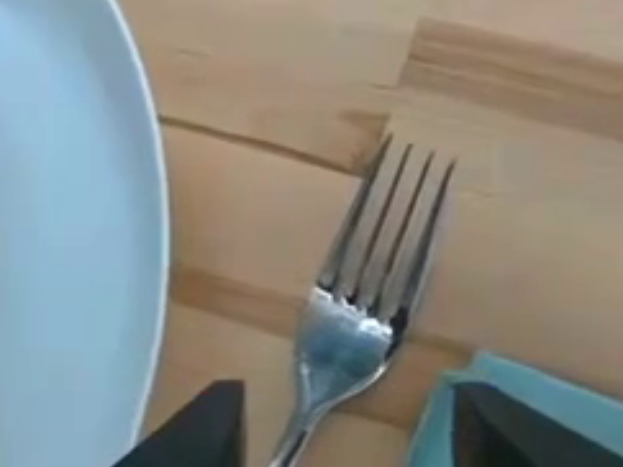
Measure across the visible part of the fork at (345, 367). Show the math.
Actual span ~ 2.1 cm
Edge pixels: (296, 345), (375, 382)
Apparent span = sqrt((375 - 296)**2 + (382 - 345)**2) = 87 px
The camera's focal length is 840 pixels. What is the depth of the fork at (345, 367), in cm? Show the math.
Distance from the camera = focal length * actual span / apparent span = 840 * 2.1 / 87 = 20.3 cm
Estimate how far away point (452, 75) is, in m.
0.207
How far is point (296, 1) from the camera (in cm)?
21.8
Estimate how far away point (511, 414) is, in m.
0.095
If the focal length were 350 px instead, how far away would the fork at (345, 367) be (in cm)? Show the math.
Distance from the camera = focal length * actual span / apparent span = 350 * 2.1 / 87 = 8.4 cm
